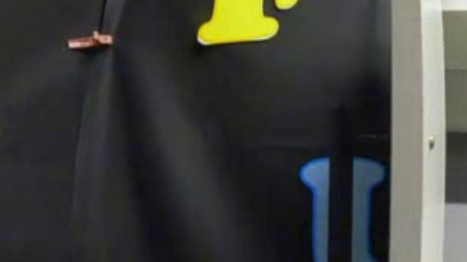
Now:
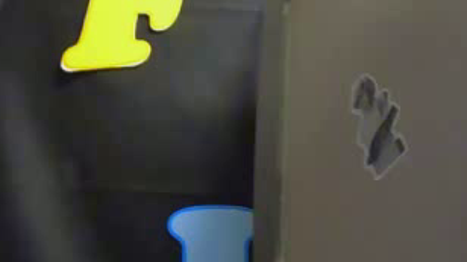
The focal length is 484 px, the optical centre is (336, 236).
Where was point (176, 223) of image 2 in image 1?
[308, 173]
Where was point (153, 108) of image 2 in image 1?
[285, 75]
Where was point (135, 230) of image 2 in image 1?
[272, 182]
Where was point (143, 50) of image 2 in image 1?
[271, 26]
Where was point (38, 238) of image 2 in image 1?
[183, 189]
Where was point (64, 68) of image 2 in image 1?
[200, 42]
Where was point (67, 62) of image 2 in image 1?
[202, 37]
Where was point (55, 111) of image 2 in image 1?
[193, 79]
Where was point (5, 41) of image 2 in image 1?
[138, 18]
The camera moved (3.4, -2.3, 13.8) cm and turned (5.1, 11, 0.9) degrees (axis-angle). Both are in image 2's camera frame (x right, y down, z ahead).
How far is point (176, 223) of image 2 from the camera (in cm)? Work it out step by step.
Same point in image 1: (308, 173)
Lens distortion: too large to triangulate
Depth by eye ≈ 77.8 cm
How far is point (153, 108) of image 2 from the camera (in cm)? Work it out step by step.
Same point in image 1: (285, 75)
Lens distortion: too large to triangulate
Depth by eye ≈ 78.0 cm
